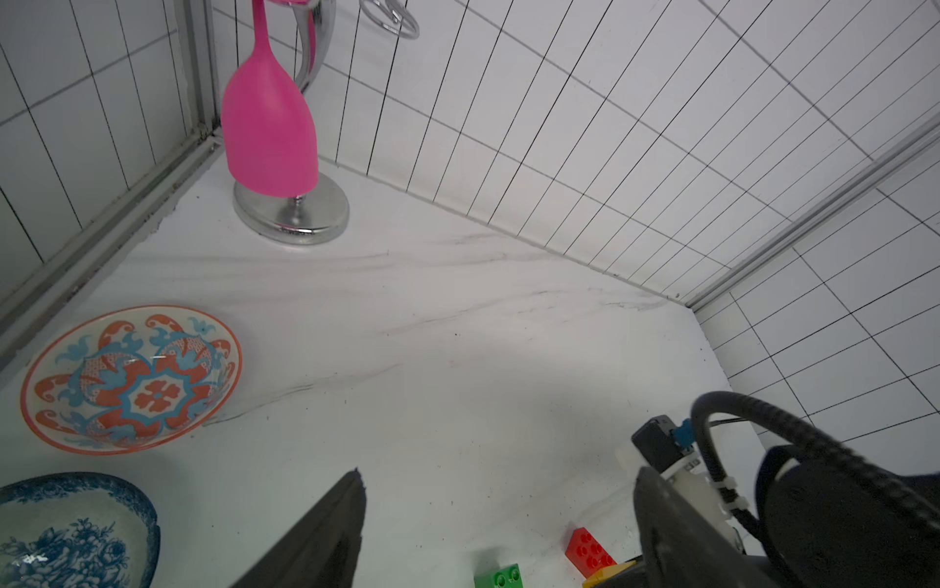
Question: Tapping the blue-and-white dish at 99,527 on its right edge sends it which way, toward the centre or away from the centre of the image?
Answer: away from the centre

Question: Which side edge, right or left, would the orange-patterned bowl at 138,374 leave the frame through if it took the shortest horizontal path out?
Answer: left

